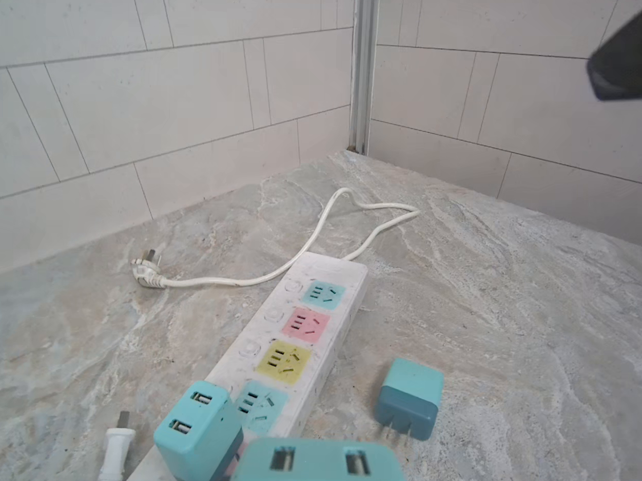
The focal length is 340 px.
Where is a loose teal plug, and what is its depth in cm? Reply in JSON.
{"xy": [411, 401], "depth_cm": 24.2}
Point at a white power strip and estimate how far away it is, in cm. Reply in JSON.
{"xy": [344, 273], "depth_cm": 35.0}
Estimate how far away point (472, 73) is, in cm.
54.3
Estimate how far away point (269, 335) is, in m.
0.285
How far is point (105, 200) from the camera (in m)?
0.491
